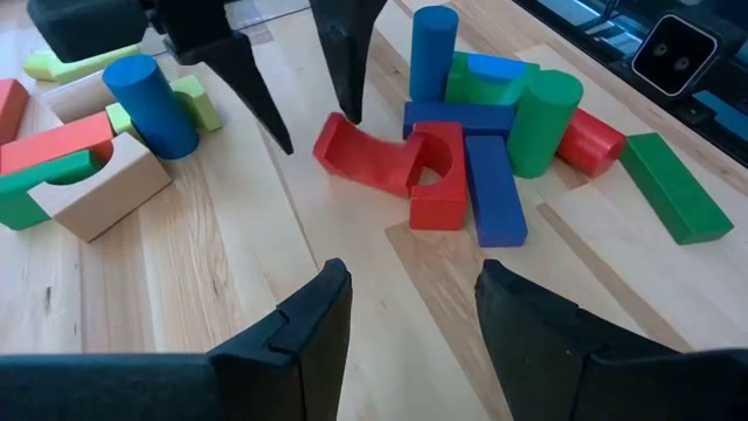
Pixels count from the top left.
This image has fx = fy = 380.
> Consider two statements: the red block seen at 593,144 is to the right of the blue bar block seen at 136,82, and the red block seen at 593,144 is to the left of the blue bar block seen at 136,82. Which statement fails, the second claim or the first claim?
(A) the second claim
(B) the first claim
A
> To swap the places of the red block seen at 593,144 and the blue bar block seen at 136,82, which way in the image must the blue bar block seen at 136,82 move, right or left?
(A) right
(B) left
A
